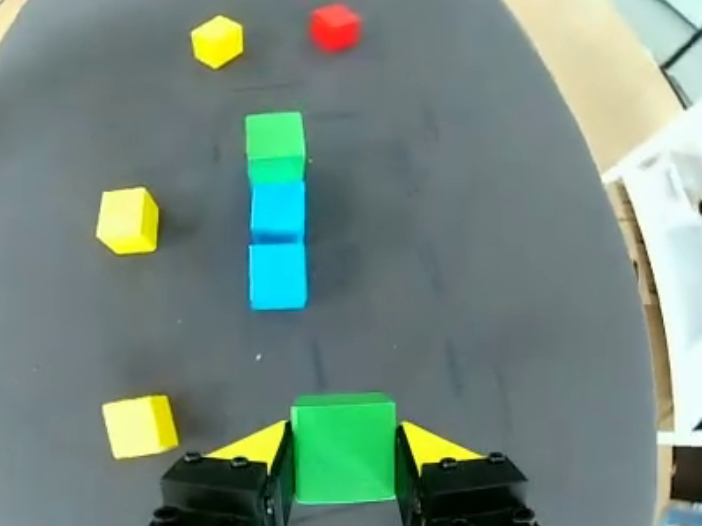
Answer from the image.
What's the range from the camera to pixel <456, 176>? [cm]
26.5 cm

What's the range from the camera to pixel <335, 299>? [cm]
22.2 cm

What's the range from the camera to the green cube at <343, 449>? [cm]
9.1 cm

What's the range from the camera to pixel <335, 76>? [cm]
27.9 cm

What's the range from the camera to pixel <660, 278>? [cm]
107.4 cm

What's the range from the camera to pixel <117, 266>? [cm]
20.6 cm

How far would I have to move to get from pixel <178, 278> to the green cube at <343, 449> in a straight line? [cm]
16.3 cm

What's the depth of pixel <178, 278> in this frame? [cm]
21.1 cm

